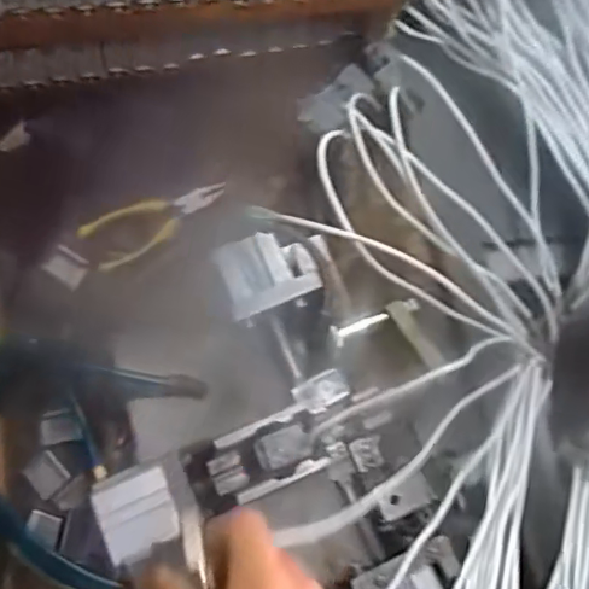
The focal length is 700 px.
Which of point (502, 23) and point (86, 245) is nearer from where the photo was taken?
point (86, 245)

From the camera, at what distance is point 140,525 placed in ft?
1.551

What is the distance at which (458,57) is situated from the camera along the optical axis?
0.667 metres

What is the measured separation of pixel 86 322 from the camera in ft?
1.794

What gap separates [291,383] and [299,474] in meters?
0.064

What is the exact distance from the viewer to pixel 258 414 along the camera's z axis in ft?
1.624

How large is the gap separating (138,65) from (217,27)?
0.081m

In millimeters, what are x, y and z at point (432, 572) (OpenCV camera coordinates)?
(90, 181, 464)

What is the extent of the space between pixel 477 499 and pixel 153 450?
0.817 feet

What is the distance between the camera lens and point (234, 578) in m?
0.326

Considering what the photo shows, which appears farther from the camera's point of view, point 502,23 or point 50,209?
point 502,23

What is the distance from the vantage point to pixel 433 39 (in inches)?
26.52

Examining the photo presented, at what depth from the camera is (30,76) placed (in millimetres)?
578

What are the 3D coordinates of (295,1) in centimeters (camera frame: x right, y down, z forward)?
(0.0, -23.7, 55.5)

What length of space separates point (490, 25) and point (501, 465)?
399 mm

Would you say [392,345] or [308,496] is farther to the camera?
[392,345]

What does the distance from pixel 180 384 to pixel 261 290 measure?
0.089m

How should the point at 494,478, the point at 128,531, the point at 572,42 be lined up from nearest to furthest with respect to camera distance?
the point at 128,531, the point at 494,478, the point at 572,42

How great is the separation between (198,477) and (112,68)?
0.351 m

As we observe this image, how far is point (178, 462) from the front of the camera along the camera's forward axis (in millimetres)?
488

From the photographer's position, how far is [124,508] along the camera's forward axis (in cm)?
47.5

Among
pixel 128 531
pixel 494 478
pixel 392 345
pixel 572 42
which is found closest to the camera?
pixel 128 531

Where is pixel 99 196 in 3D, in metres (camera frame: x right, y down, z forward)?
(-0.172, -0.087, 0.606)
